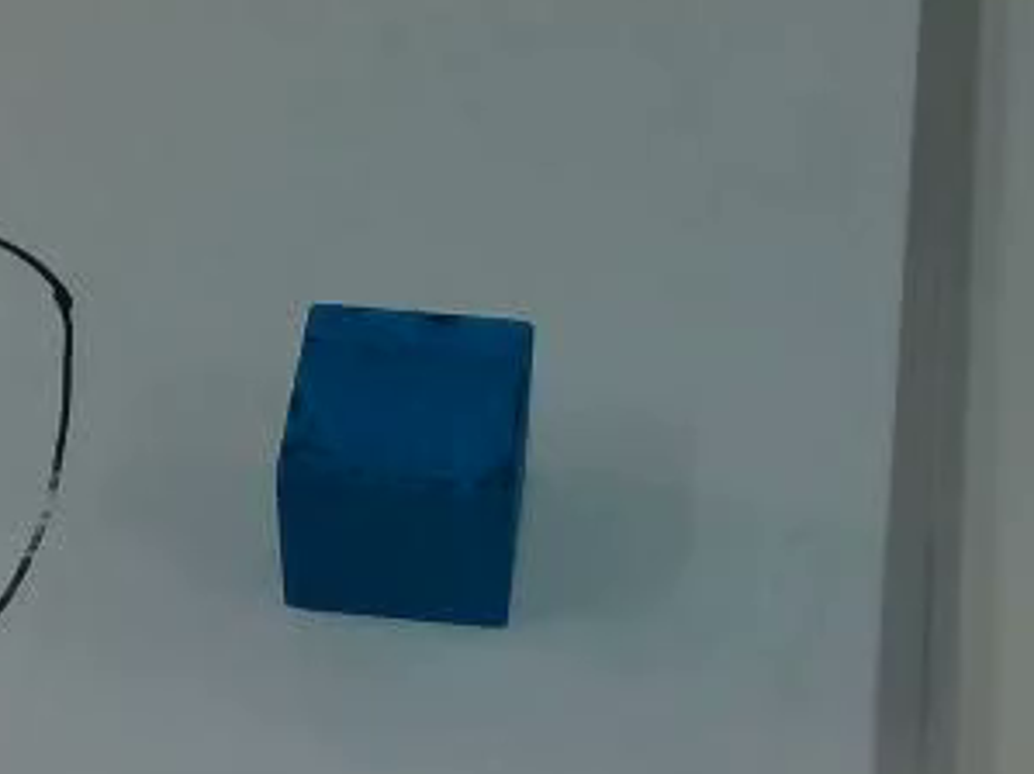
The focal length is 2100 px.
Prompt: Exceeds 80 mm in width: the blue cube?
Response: No.

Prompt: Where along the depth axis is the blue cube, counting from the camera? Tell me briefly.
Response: Maybe 435 mm.

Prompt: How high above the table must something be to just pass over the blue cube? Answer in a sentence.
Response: Its top is 57 mm up.

